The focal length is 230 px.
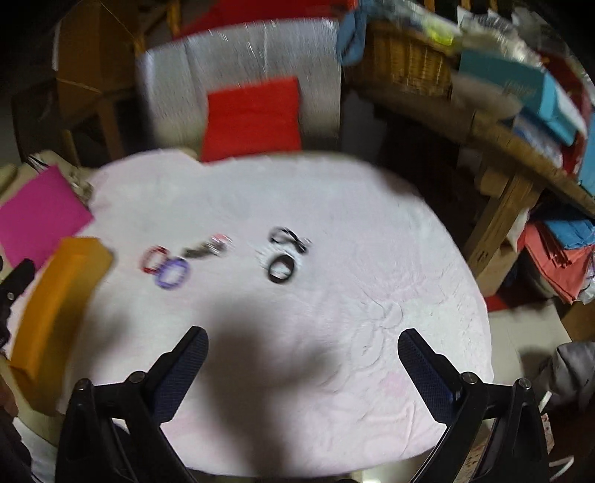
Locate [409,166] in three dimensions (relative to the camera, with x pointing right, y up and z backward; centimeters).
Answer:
(48.4, 42.7, -88.1)

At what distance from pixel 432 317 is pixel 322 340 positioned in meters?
0.160

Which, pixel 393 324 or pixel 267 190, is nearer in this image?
pixel 393 324

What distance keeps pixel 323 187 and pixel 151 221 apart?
413 mm

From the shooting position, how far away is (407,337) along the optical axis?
0.096 metres

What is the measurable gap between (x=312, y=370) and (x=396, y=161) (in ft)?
3.467

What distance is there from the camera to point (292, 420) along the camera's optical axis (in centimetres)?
20.2

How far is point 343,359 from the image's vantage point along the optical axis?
0.246m

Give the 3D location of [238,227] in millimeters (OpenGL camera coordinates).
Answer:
(-116, 63, -409)

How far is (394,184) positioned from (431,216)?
14.9 centimetres

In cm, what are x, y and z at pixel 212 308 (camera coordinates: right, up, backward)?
(-12.0, -6.3, -29.0)

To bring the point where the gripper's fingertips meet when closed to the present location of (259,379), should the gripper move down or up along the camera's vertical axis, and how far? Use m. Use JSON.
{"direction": "down", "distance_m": 0.096}

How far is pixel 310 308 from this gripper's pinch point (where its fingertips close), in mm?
166

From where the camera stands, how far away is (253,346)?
0.257 metres

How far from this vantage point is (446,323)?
0.270 m

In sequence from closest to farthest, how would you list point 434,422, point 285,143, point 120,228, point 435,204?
point 434,422, point 120,228, point 435,204, point 285,143

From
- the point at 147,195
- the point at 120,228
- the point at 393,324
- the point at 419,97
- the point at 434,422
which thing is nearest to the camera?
the point at 434,422

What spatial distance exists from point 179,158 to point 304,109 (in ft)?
1.983

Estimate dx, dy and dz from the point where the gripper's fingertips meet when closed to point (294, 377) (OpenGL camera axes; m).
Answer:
(-0.008, -0.093, -0.104)

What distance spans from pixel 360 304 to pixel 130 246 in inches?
18.29

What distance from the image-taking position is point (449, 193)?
665 mm

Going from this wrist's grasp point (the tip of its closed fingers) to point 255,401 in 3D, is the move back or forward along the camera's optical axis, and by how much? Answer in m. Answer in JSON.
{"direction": "forward", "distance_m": 0.084}

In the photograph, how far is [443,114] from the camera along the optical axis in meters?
0.286

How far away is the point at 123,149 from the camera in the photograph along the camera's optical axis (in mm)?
774

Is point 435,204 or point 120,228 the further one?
point 435,204

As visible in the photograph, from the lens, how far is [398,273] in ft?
1.088
